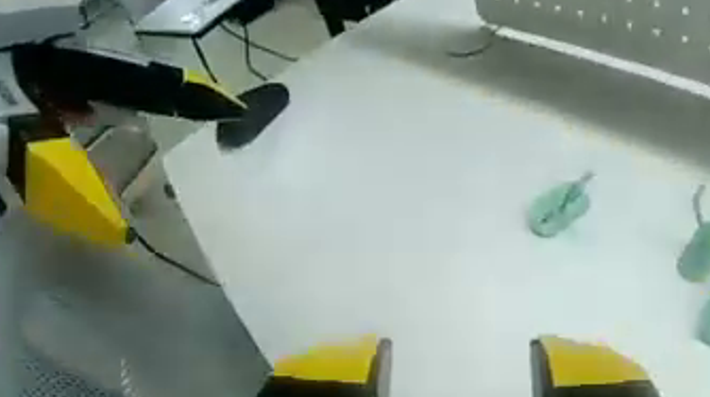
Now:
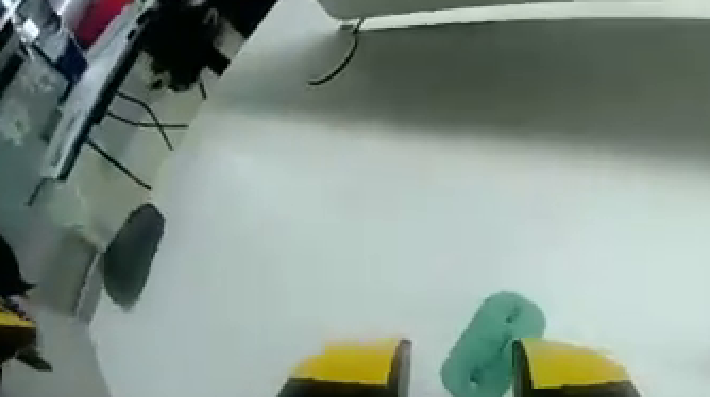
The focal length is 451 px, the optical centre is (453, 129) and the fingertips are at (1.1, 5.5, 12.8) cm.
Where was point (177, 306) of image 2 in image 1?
[282, 170]
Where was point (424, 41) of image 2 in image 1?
[544, 56]
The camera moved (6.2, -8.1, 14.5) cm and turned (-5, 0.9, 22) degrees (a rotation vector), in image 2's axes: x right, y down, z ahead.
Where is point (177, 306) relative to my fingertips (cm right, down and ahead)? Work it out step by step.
In image 1: (282, 170)
Lens distortion: too large to triangulate
Estimated depth ≈ 26.7 cm
Right of the camera ≈ -20.3 cm
Down from the camera ≈ 13.1 cm
From the fingertips = (right, down, depth) − fingertips = (-20.3, 13.1, 26.7) − (1.1, 5.5, 12.8) = (-21.4, 7.6, 13.9) cm
Between the fingers? no
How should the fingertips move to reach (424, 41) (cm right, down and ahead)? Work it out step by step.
In image 1: (544, 56)
Lens distortion: small
Corrected for the turn = (544, 56) rotated by (5, -0.9, -22) degrees = (497, -12)
Disparity in x = 497 − 424 = 73 px
Pixels from centre = 497 − 453 = 44 px
Depth = (focal length × move right − pixels from centre × move ahead) ÷ disparity = (451 × 6.2 − 44 × 14.5) ÷ 73 = (2796.2 − 638) ÷ 73 = 2158.2 ÷ 73 = 29.6 cm
Right of the camera ≈ -2.0 cm
Down from the camera ≈ -5.9 cm
From the fingertips = (right, down, depth) − fingertips = (-2.0, -5.9, 29.6) − (1.1, 5.5, 12.8) = (-3.1, -11.4, 16.8) cm
Between the fingers? no
